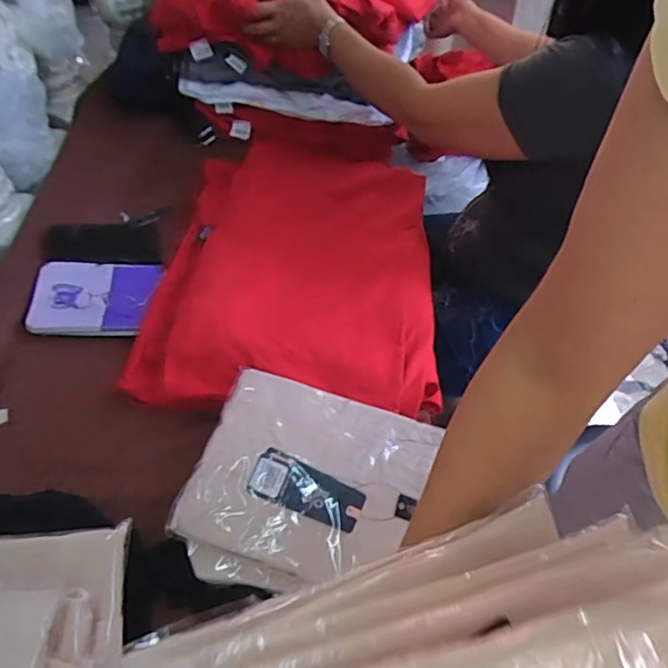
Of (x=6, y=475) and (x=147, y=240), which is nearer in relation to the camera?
(x=6, y=475)

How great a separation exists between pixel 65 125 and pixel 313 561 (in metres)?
0.983

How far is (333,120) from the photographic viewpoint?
3.191 ft

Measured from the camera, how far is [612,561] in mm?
298

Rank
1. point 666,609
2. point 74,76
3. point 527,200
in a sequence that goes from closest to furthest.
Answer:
point 666,609 < point 527,200 < point 74,76

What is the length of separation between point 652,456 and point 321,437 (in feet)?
1.067

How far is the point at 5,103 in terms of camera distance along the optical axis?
0.841 meters

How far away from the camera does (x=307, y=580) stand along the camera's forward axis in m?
0.546

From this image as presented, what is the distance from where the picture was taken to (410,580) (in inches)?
12.21

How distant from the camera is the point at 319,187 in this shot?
916mm

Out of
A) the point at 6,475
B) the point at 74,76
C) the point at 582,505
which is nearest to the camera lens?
the point at 582,505

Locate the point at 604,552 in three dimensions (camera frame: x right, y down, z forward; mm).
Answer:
(151, 122, 307)

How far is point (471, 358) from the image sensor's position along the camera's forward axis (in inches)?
34.79

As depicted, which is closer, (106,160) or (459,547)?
(459,547)

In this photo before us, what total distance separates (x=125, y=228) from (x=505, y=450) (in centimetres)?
74.6

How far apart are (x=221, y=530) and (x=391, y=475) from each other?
190 mm

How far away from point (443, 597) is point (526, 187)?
600 millimetres

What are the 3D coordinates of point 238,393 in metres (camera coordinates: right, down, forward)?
(-0.111, 0.069, 0.639)

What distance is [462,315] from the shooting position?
0.885m

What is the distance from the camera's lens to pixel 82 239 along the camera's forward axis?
870 mm

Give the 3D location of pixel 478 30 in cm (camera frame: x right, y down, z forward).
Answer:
(31.0, -65.0, 116.9)

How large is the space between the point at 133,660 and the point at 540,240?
26.49 inches

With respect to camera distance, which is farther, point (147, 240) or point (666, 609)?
point (147, 240)
